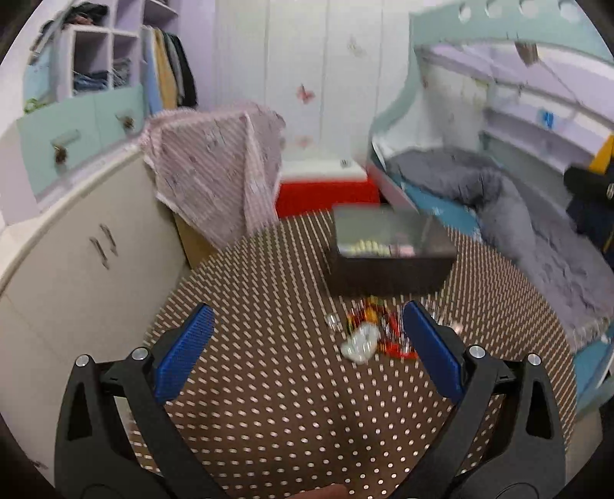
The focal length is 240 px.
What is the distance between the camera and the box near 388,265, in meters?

0.231

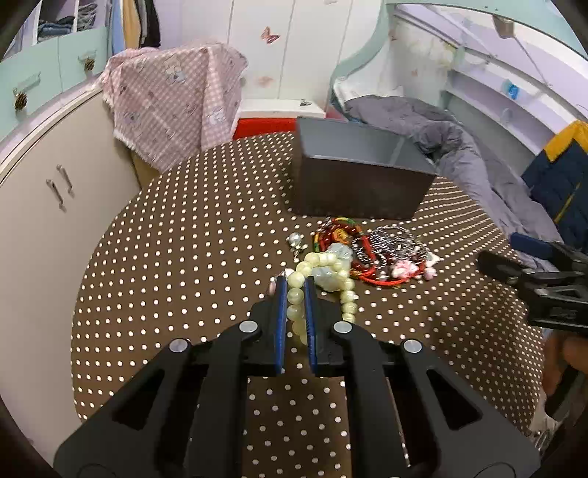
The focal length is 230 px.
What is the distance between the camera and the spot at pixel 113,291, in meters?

0.138

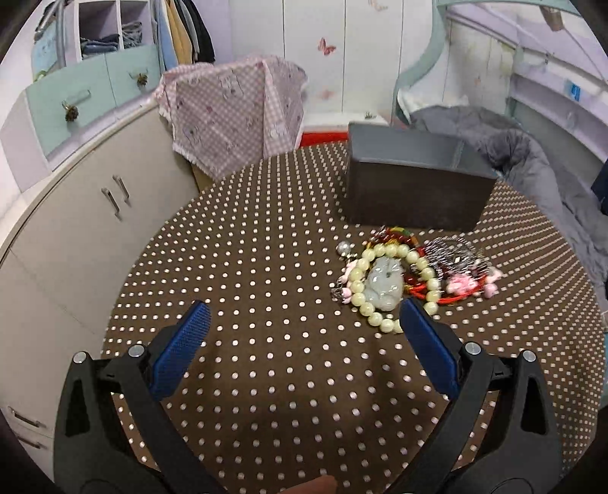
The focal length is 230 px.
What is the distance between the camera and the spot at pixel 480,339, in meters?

0.125

